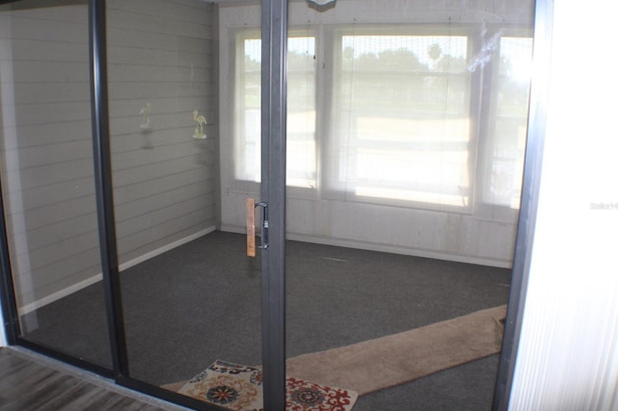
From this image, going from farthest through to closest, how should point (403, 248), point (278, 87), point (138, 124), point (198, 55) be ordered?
point (403, 248) > point (138, 124) > point (198, 55) > point (278, 87)

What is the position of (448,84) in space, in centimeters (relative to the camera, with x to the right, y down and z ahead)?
(107, -92, 364)

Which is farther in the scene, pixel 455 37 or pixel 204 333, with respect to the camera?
pixel 455 37

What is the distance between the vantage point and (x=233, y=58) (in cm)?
202

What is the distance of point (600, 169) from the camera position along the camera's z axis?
54.5 inches

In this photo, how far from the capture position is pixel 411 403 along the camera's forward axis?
228 cm

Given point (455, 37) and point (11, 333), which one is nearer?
point (11, 333)

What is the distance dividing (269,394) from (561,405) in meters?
1.13

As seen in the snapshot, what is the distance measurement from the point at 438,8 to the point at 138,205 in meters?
2.61

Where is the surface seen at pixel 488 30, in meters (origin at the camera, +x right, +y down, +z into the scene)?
(1.31, -1.28, 3.47)

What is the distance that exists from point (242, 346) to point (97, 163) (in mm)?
1103

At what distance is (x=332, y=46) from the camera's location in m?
3.44

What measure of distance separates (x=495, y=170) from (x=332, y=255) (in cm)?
138

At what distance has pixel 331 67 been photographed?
344 cm

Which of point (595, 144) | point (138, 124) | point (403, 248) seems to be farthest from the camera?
point (403, 248)

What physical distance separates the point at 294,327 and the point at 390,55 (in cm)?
231

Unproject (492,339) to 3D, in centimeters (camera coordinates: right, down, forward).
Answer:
(98, 71, 254)

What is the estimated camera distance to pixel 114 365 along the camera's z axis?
2.45 m

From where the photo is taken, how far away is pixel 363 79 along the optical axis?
12.5 feet

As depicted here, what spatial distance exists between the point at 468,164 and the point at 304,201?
4.79 ft

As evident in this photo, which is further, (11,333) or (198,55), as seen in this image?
(11,333)

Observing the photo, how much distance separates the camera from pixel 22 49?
268cm

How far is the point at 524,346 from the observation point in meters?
1.59
